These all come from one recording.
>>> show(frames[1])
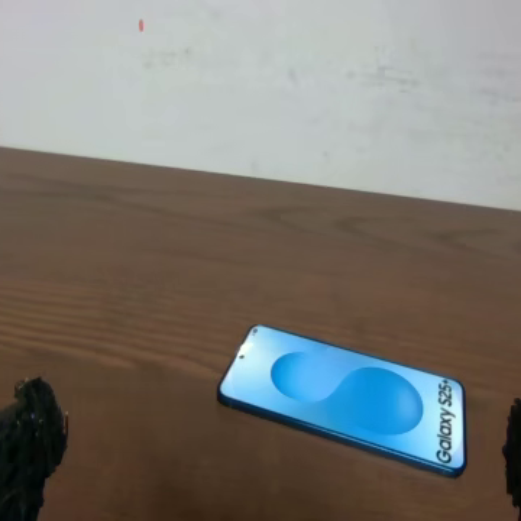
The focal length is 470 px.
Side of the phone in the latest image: right.
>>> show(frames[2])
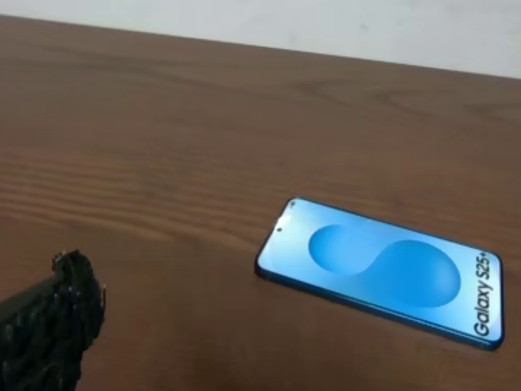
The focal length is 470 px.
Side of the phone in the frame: right.
